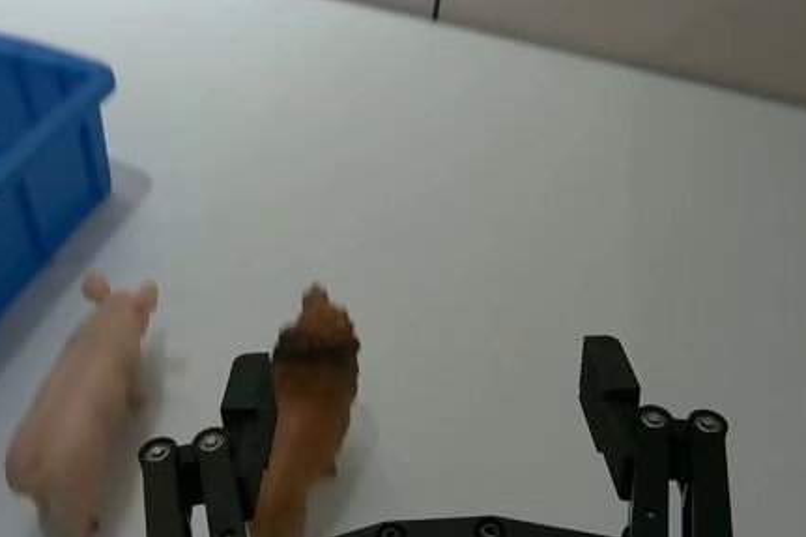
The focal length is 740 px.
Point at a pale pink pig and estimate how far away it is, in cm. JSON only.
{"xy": [62, 440], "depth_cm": 24.1}
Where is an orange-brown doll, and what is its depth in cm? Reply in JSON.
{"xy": [316, 354], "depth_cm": 26.2}
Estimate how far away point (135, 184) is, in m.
0.406
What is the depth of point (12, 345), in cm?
31.8
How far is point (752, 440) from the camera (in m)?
0.328
